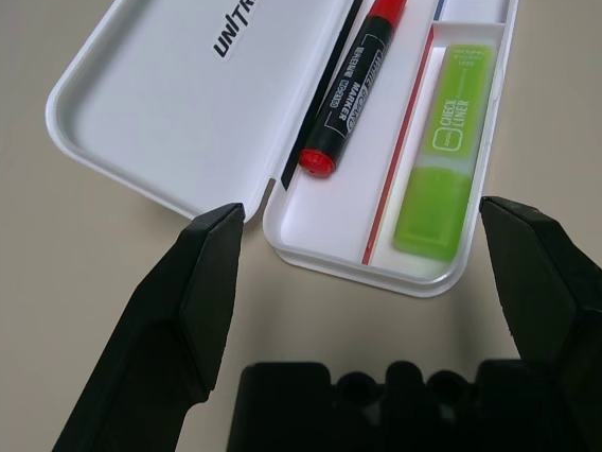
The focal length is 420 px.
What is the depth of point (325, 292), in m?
0.174
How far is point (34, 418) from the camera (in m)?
0.173
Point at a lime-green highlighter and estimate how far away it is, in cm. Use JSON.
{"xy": [445, 152], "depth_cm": 18.1}
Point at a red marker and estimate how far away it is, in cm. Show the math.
Pixel: (353, 80)
Opposite edges: (339, 71), (370, 87)
Apparent size = sqrt((370 - 339)**2 + (87 - 71)**2) = 35 px
Actual size ~ 1.7 cm
Distance from the camera = focal length * actual size / apparent size = 420 * 1.7 / 35 = 20.4 cm
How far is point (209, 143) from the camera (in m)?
0.178
